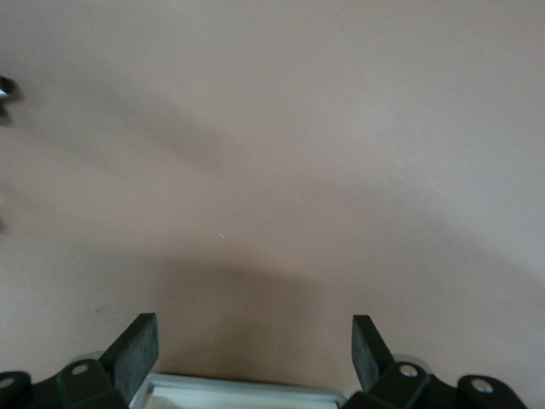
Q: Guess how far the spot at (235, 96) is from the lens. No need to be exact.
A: Approximately 322 mm.
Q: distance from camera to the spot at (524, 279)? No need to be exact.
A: I'd say 406 mm.
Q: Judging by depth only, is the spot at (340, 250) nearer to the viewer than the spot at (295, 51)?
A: Nope
